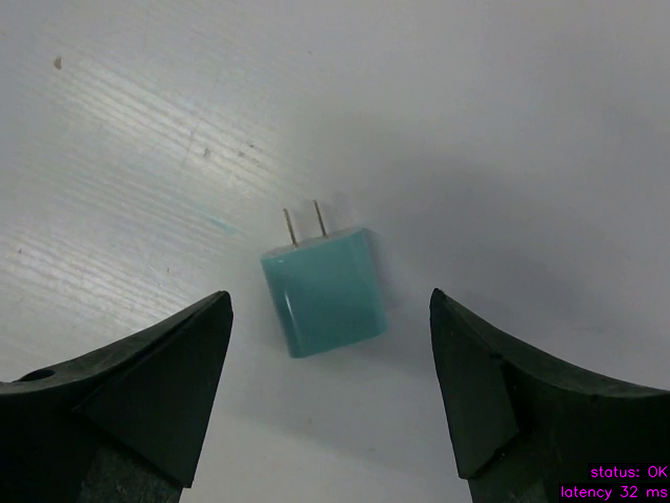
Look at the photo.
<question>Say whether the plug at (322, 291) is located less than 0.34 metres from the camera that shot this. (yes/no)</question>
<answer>yes</answer>
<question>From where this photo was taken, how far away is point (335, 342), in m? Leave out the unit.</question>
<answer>0.160</answer>
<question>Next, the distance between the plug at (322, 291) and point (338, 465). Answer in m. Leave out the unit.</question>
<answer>0.096</answer>
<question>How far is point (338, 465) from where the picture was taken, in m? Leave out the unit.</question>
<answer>0.196</answer>
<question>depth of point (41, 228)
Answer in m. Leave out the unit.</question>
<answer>0.172</answer>
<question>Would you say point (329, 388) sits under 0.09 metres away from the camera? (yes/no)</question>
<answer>no</answer>
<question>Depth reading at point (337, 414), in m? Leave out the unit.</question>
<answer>0.192</answer>
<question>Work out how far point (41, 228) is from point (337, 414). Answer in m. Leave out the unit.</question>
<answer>0.153</answer>
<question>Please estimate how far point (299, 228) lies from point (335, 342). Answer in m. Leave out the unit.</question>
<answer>0.050</answer>
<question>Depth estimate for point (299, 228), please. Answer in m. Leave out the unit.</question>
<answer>0.177</answer>
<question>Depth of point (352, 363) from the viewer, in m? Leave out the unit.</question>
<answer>0.188</answer>
